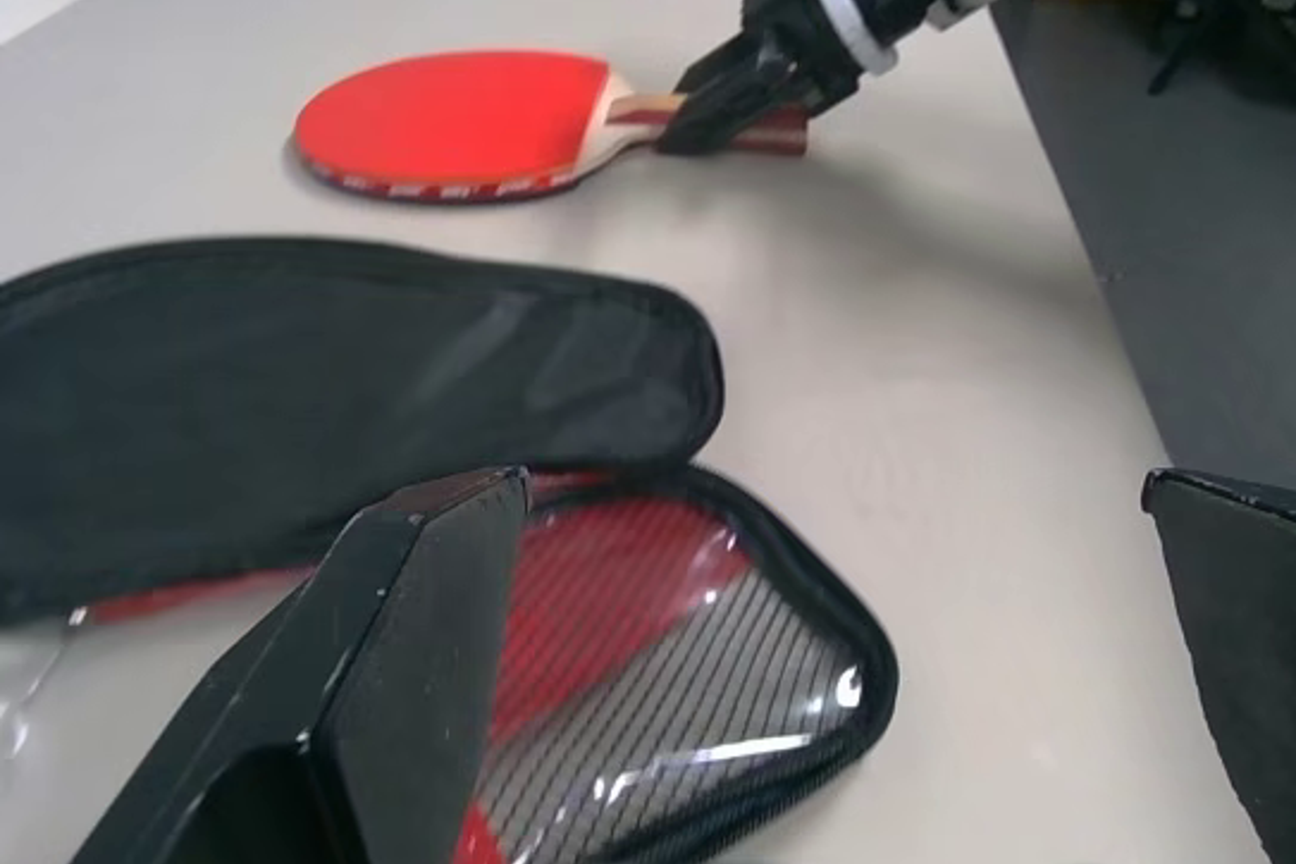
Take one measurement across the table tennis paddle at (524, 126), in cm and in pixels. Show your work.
Real span ≈ 17.7 cm
Endpoints: (297, 126), (662, 126)
Span in pixels = 662 - 297 = 365 px
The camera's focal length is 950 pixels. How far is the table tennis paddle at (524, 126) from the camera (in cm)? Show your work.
Depth = focal length · real span / span in pixels = 950 · 17.7 / 365 = 46.1 cm
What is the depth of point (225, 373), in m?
0.317
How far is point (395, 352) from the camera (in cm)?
32.7
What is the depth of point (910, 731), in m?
0.238
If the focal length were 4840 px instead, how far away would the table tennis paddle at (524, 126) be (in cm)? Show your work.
Depth = focal length · real span / span in pixels = 4840 · 17.7 / 365 = 234.7 cm
